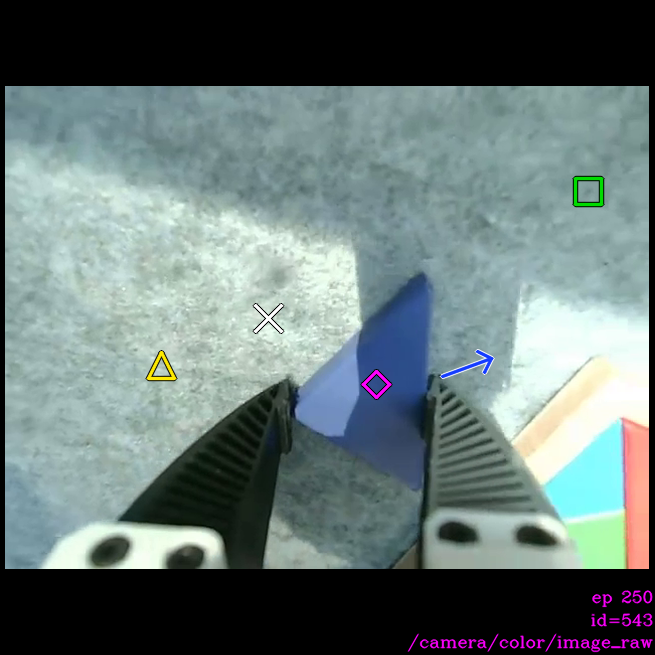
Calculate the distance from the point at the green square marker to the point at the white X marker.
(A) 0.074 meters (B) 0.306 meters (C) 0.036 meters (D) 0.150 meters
A
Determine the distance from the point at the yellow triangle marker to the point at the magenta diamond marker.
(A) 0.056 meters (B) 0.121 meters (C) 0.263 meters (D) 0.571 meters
A
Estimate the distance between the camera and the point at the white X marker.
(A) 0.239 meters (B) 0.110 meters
B
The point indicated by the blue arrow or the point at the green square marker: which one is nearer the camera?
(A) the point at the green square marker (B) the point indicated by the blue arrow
A
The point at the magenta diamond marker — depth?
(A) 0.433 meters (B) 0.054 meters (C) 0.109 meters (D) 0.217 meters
C
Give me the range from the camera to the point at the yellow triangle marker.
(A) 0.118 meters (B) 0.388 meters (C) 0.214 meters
A
